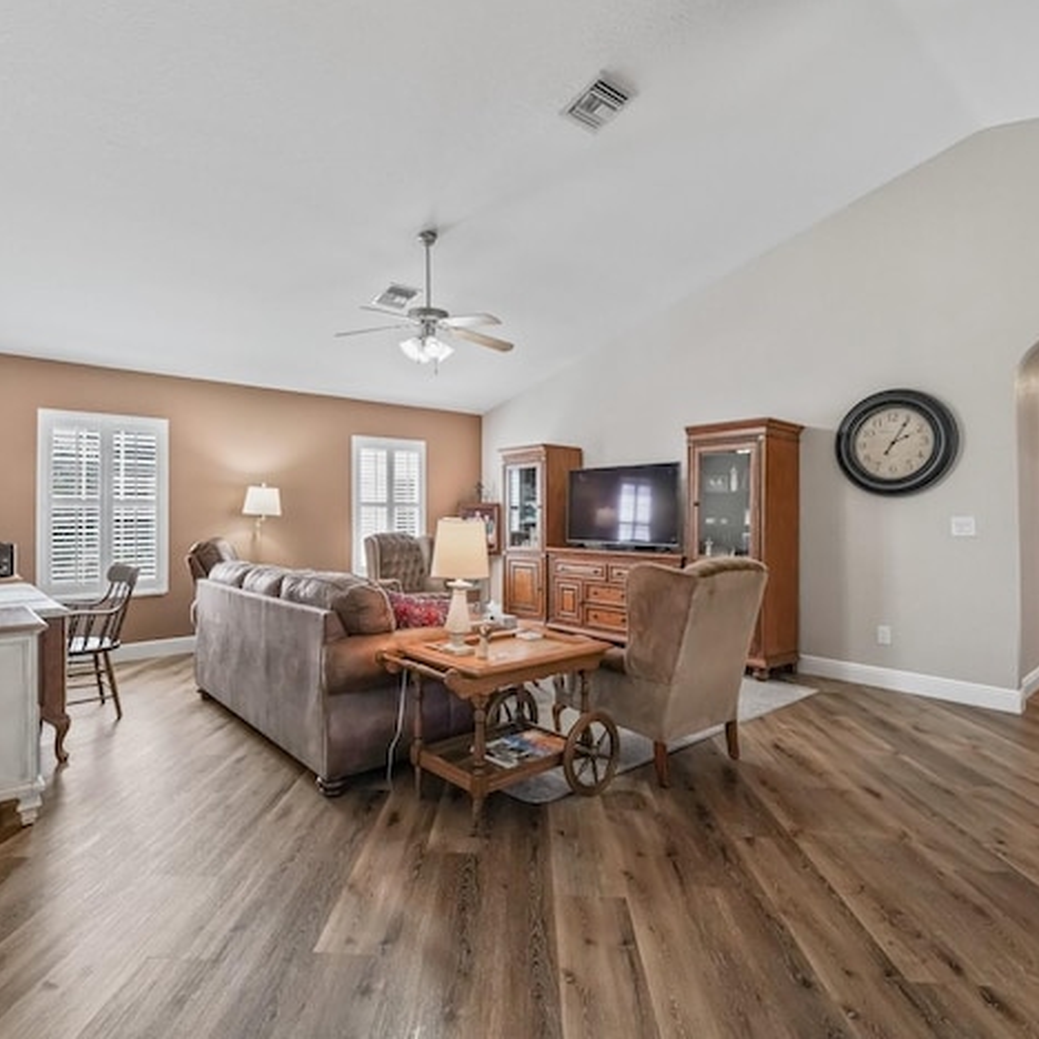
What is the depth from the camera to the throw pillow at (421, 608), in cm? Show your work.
Opposite edges: (391, 609), (448, 609)
Real size across the view: about 28.7 cm
Apparent size = 448 - 391 = 57 px
Focal length: about 660 px
Distance from the camera = focal length * real size / apparent size = 660 * 28.7 / 57 = 332.3 cm
